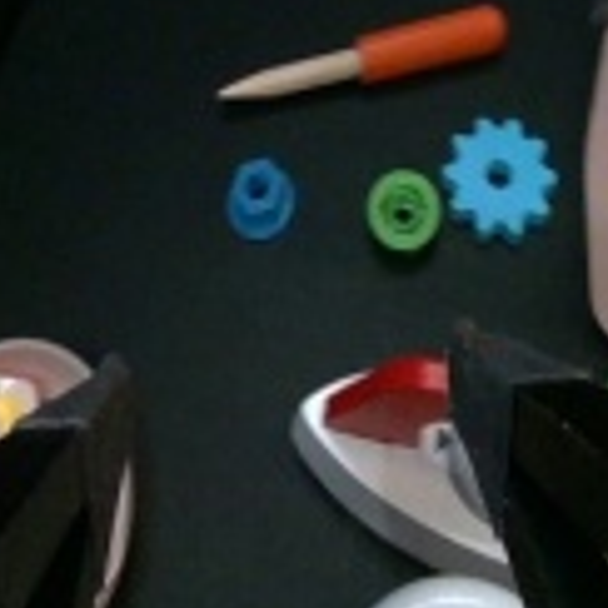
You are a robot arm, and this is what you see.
> Let me know the depth of the point at 381,286. (in cm)
38.2 centimetres.
> Tell me the distance between the camera and the point at 156,336. (in cm)
That's 38.5 centimetres.
> At what distance from the camera does the point at 112,112 appear in cm?
Close to 43.6 centimetres.
> What distance separates the point at 266,142 from the camera in cm?
41.9 centimetres or so.
> Find the distance between the point at 87,92 and the camera. (in cm)
It's roughly 44.3 centimetres from the lens.
